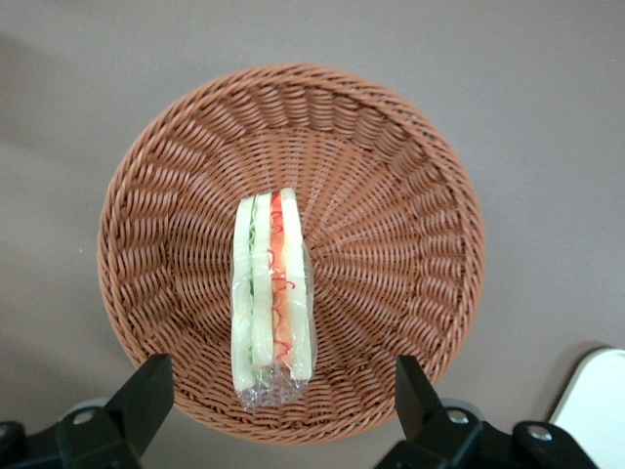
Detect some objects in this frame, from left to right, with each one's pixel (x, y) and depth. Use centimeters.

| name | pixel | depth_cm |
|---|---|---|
| wrapped sandwich | [273, 343] | 23.0 |
| brown wicker basket | [392, 216] | 32.1 |
| white plastic object | [591, 408] | 36.3 |

